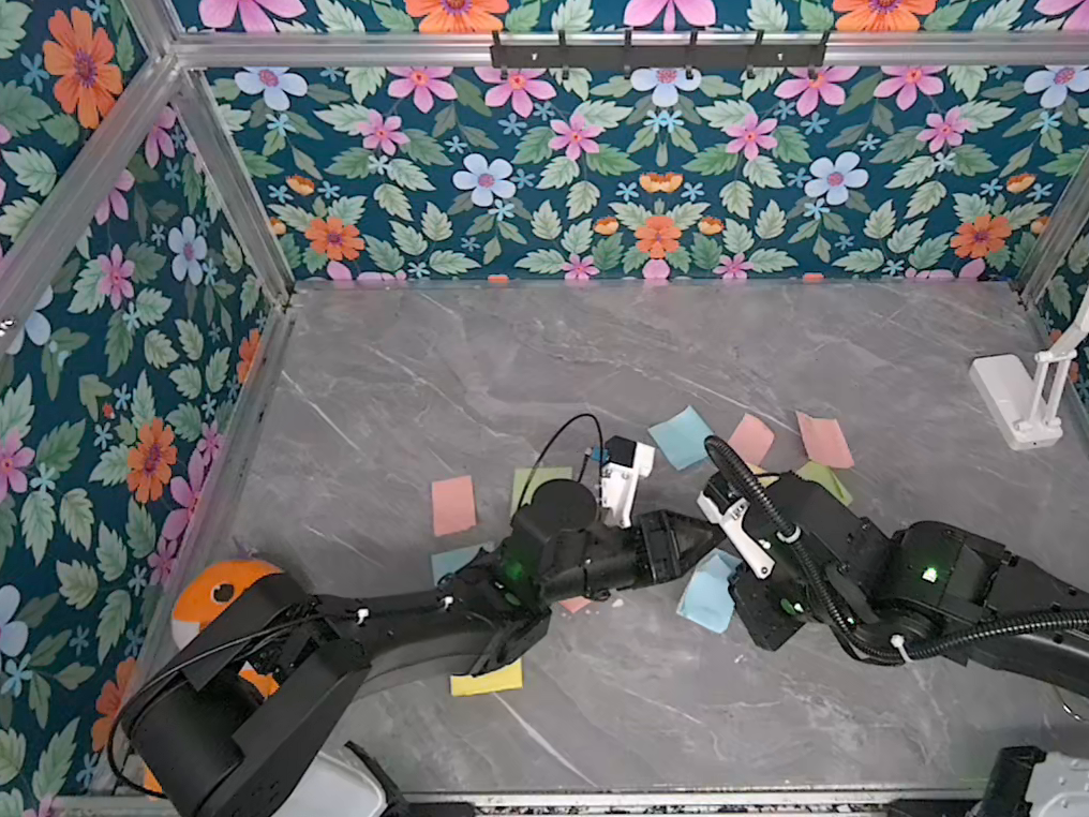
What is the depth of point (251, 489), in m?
1.014
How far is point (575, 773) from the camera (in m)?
0.797
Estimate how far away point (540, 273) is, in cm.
125.5
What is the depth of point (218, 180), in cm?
107.8
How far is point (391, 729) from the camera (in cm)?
82.6
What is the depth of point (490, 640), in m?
0.621
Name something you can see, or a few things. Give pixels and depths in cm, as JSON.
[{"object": "black hook rail", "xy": [563, 57], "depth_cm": 93.5}, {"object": "white phone stand", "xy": [1018, 397], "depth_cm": 106.2}]
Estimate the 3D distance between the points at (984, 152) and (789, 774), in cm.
83.9
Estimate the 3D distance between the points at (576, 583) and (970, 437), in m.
0.620
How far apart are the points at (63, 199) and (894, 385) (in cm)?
102.0
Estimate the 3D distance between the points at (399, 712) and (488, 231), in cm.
66.9
